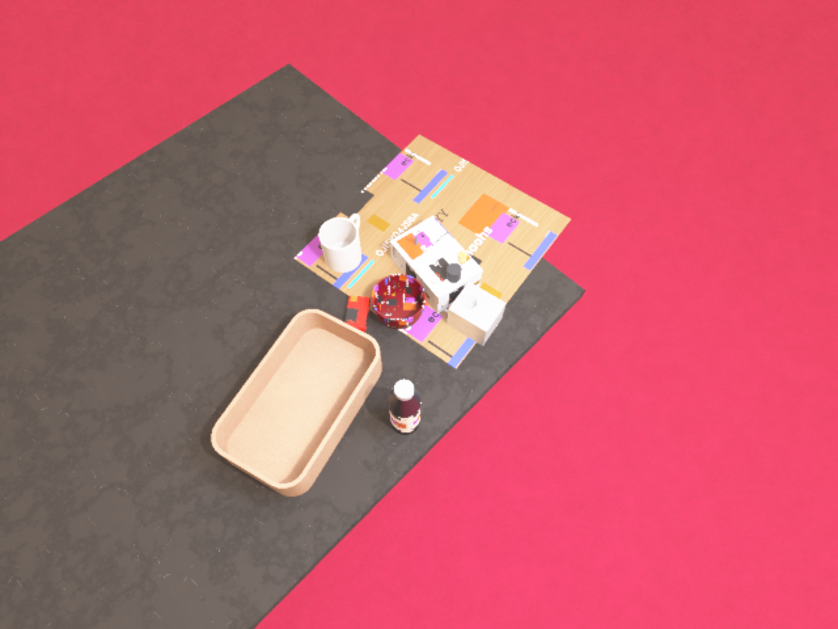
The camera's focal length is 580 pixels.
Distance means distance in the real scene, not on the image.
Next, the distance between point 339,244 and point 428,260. 21 cm
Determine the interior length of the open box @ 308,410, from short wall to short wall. 29 cm
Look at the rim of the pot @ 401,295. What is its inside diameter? 10 cm
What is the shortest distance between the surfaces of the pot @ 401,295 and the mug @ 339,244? 8 cm
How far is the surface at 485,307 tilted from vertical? 89 deg
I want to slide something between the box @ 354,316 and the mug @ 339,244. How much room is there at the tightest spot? 6 cm
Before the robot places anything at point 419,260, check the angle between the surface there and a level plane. 0 deg
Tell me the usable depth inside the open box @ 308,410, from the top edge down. 7 cm
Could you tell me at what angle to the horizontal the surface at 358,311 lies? 0 deg
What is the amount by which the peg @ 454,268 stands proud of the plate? 3 cm
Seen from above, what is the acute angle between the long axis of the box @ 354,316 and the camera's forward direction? 5 deg
